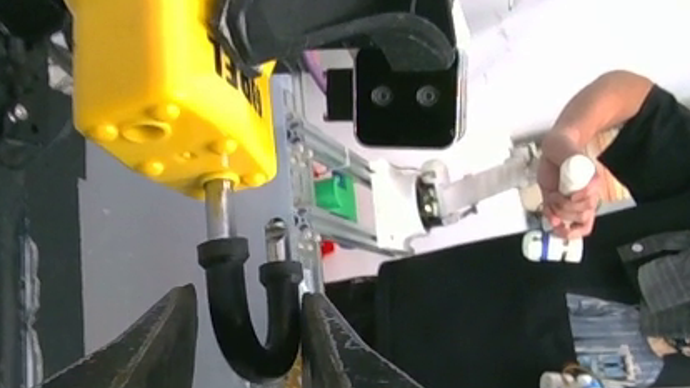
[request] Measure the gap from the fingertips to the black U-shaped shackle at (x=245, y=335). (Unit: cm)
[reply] about 2.0 cm
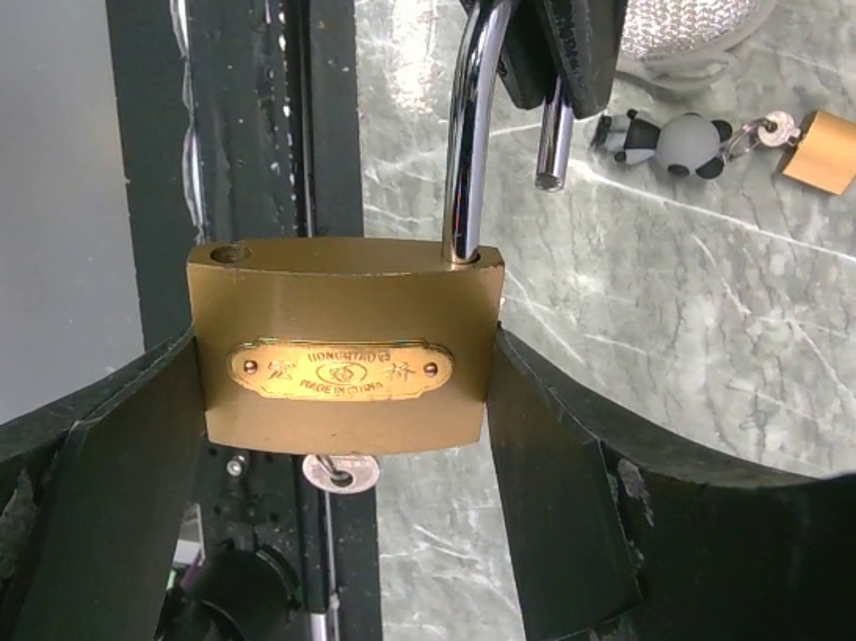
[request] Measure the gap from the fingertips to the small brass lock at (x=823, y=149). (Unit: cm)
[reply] about 24.7 cm
